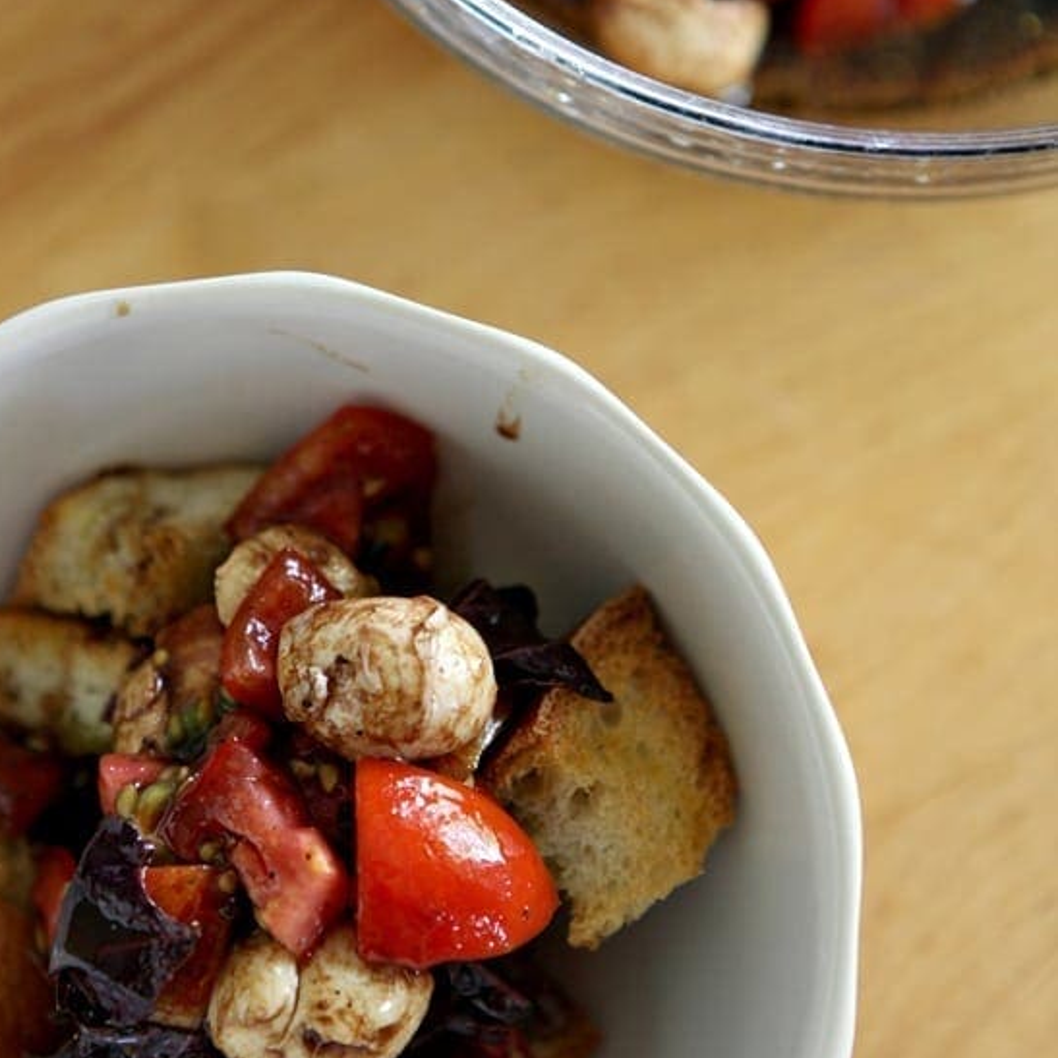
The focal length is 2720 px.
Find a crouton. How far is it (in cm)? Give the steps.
Position in the image: (619, 774)
Edges: (596, 944), (639, 588)
Size in pixels = √((639 − 596)² + (944 − 588)²) = 359 px
Real size ≈ 4.4 cm
Depth = focal length × real size / size in pixels = 2720 × 4.4 / 359 = 33.3 cm
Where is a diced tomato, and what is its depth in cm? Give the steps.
Position in the image: (441, 869)
Edges: (356, 764), (517, 946)
Size in pixels = √((517 − 356)² + (946 − 764)²) = 243 px
Real size ≈ 2.7 cm
Depth = focal length × real size / size in pixels = 2720 × 2.7 / 243 = 30.2 cm
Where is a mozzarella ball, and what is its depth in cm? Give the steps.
Position in the image: (314, 1012)
Edges: (207, 1012), (424, 1012)
Size in pixels = 424 − 207 = 217 px
Real size ≈ 2.4 cm
Depth = focal length × real size / size in pixels = 2720 × 2.4 / 217 = 30.1 cm
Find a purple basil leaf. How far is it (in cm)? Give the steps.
Position in the image: (115, 933)
Edges: (113, 1020), (117, 817)
Size in pixels = √((117 − 113)² + (1020 − 817)²) = 203 px
Real size ≈ 2.3 cm
Depth = focal length × real size / size in pixels = 2720 × 2.3 / 203 = 30.8 cm
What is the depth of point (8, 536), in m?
0.35
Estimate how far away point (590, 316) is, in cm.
39.4
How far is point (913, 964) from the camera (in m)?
0.38
